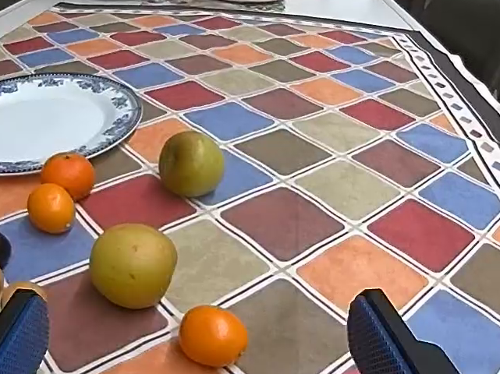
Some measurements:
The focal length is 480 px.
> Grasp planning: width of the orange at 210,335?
approximately 3.4 cm
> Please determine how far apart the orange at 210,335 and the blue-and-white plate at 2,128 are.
approximately 32.1 cm
